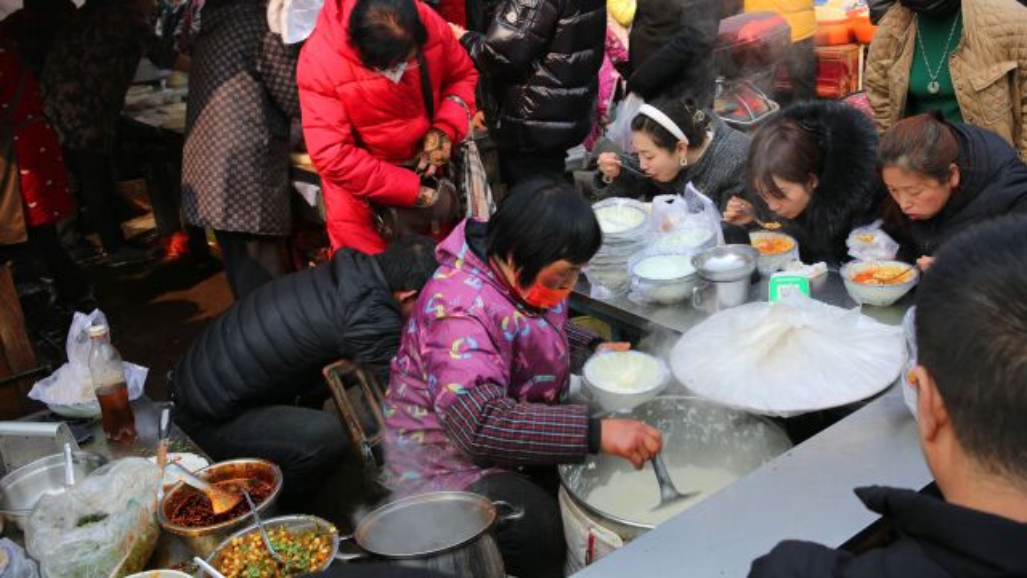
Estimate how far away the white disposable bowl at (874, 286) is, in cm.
298.4
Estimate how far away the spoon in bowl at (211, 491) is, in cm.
247.7
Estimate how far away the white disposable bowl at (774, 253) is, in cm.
336.8
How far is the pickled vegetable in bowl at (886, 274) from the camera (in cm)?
307.2
